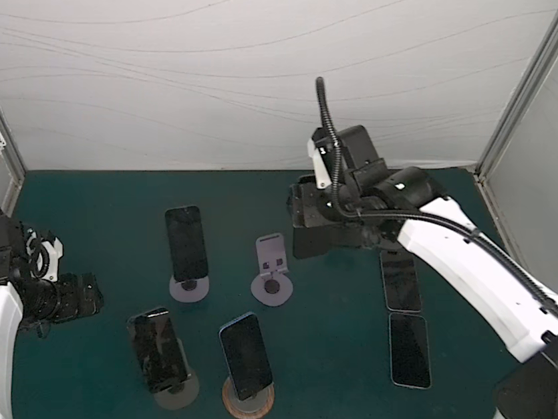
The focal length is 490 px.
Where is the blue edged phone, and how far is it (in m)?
(242, 346), 0.784 m
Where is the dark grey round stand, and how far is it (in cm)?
(181, 396), 87.9 cm
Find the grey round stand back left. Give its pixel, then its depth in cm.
(195, 291), 102.4 cm
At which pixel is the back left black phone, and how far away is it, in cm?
(187, 247), 96.0 cm
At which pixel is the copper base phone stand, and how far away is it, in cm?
(256, 406), 86.3 cm
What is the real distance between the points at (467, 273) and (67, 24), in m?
0.85
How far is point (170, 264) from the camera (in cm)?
96.0
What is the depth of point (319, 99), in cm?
60.8
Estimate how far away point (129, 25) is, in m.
0.97
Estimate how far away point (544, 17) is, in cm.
97.8
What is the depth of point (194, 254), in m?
0.96
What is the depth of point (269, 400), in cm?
86.6
